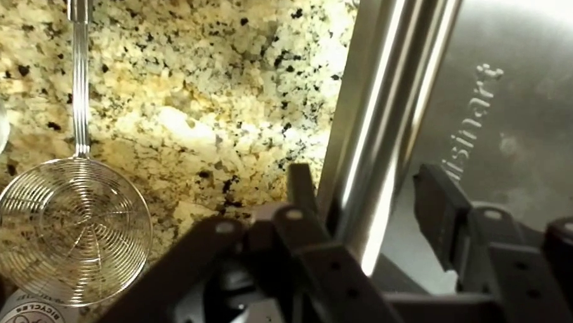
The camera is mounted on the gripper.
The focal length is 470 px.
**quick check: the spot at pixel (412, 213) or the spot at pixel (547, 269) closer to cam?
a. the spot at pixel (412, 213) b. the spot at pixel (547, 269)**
b. the spot at pixel (547, 269)

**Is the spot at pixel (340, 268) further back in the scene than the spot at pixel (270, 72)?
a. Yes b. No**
b. No

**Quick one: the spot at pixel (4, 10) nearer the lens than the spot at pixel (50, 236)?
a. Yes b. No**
a. Yes

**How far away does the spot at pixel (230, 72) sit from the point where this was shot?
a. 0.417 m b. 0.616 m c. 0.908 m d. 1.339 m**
a. 0.417 m

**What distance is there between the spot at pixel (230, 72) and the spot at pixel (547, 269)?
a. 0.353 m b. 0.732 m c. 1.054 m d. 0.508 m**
a. 0.353 m

